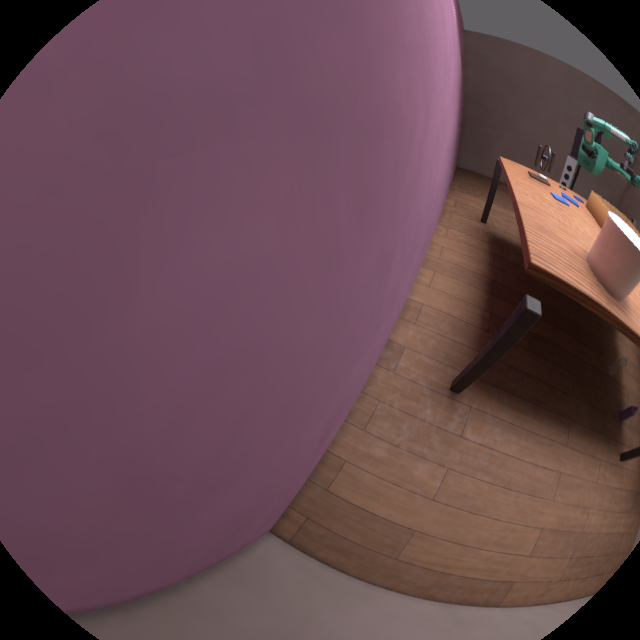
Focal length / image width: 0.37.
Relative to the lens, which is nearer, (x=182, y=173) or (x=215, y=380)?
(x=182, y=173)

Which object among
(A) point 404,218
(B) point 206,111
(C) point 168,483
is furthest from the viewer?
(A) point 404,218

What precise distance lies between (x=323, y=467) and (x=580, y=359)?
1.812m

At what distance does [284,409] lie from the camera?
33.4 centimetres

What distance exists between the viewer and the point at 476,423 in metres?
0.873

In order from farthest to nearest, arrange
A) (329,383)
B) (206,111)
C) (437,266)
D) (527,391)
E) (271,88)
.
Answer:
1. (437,266)
2. (527,391)
3. (329,383)
4. (271,88)
5. (206,111)

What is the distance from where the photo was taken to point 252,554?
0.486 metres

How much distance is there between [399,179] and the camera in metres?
0.403

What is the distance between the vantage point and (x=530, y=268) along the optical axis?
488 mm

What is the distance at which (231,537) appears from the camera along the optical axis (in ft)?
1.170

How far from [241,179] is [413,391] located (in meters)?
1.116

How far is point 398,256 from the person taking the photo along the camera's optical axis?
648 millimetres

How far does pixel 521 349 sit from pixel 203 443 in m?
1.558

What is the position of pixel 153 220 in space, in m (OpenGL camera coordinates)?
(-0.085, 0.051, -0.090)

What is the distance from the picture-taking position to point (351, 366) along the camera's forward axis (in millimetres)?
633

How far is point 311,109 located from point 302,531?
123.0 centimetres

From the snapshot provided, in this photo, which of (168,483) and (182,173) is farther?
(168,483)

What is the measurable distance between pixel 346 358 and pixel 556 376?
1.435 m

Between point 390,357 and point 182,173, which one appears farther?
point 390,357

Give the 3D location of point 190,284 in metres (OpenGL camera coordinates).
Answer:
(-0.080, 0.022, -0.128)

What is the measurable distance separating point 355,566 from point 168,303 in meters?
1.177

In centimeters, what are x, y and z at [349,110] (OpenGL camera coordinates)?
(3.1, 22.4, -17.8)

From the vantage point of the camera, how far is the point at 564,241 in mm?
514
